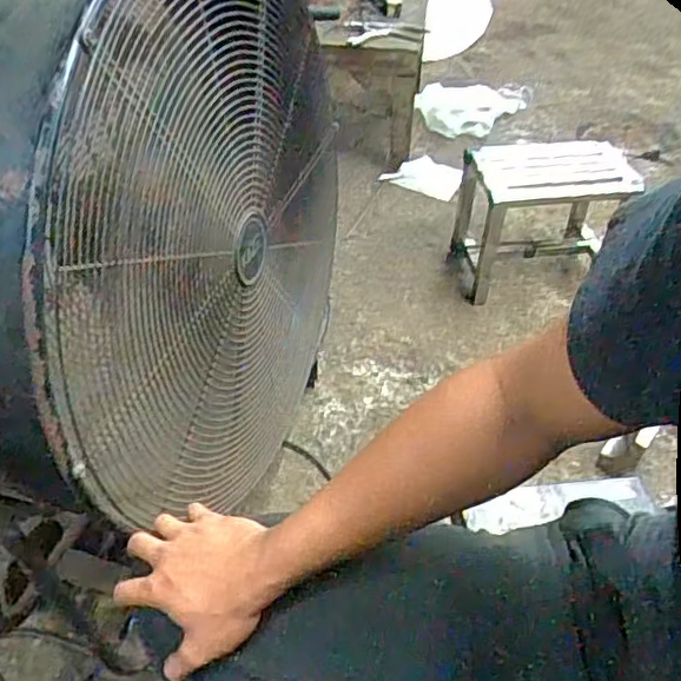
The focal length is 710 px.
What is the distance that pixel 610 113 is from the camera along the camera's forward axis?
200.0cm

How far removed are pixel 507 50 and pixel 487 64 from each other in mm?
153

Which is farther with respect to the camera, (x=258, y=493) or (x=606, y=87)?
(x=606, y=87)

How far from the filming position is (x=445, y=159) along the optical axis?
5.983ft

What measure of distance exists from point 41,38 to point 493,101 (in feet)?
5.500

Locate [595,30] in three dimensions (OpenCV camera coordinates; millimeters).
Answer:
(875, -1065, 2443)

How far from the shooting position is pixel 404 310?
1.416m

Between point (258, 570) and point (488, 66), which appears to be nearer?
point (258, 570)

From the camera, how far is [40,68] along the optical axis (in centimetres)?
52.0

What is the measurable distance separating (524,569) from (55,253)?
43.7 centimetres

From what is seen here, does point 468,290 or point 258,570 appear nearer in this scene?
point 258,570

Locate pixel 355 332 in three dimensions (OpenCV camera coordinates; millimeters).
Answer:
(28, -15, 1373)

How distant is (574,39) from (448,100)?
76.4 cm

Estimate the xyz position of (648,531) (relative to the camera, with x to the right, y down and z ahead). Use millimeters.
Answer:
(244, 151, 565)

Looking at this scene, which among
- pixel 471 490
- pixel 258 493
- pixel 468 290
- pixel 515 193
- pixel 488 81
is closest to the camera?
pixel 471 490

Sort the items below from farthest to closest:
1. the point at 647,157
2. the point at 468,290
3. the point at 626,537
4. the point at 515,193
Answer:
the point at 647,157, the point at 468,290, the point at 515,193, the point at 626,537

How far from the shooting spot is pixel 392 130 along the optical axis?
1.807m

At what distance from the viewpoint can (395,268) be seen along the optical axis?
151.9 cm

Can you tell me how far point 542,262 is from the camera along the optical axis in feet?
4.802

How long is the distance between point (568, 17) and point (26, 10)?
2463 mm

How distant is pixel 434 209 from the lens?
169.3cm

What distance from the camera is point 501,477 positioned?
0.475 metres

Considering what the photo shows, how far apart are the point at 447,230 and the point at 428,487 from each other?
47.88 inches
